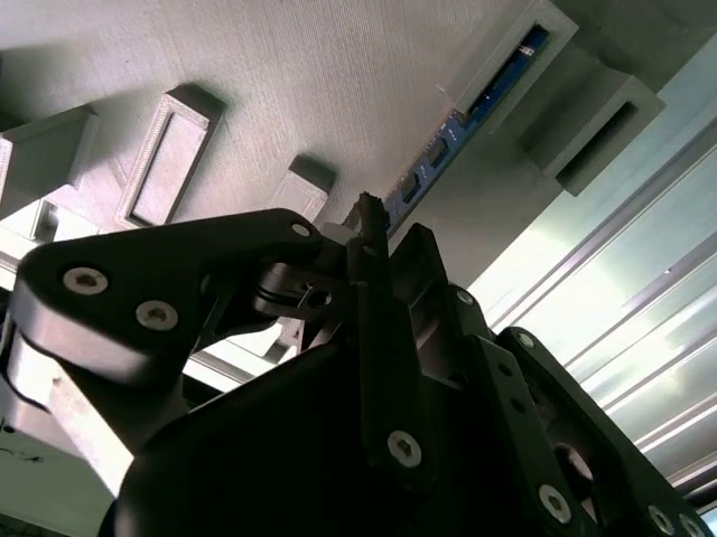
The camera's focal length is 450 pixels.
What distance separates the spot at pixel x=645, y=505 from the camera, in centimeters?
8cm or so.
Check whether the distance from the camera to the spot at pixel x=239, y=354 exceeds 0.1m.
yep
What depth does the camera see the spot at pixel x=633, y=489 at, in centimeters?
Close to 8cm.
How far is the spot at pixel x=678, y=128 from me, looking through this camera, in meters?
Somewhere near 0.16m.
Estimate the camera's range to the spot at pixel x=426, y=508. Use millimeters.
Around 66mm.
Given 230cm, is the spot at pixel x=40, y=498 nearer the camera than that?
yep
